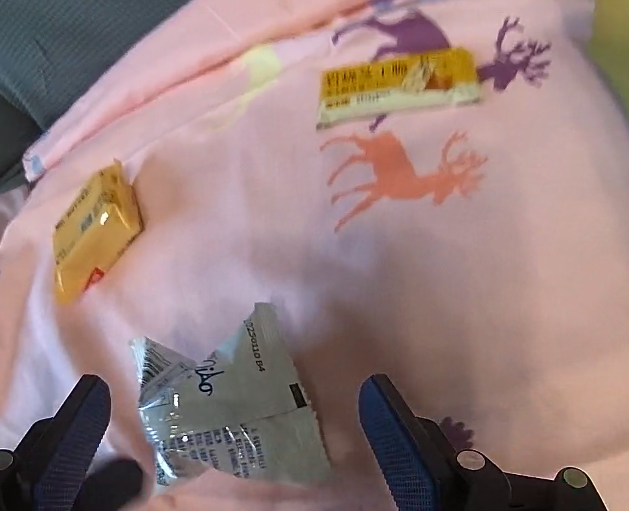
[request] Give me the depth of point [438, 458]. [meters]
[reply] 0.077 meters
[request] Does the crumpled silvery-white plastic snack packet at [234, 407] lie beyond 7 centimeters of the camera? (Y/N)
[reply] Y
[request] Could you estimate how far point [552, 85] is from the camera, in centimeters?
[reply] 16.3 centimeters
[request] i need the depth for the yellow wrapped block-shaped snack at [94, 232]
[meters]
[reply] 0.229 meters
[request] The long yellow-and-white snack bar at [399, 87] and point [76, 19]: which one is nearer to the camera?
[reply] The long yellow-and-white snack bar at [399, 87]
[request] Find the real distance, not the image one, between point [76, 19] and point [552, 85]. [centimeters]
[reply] 37.1 centimeters
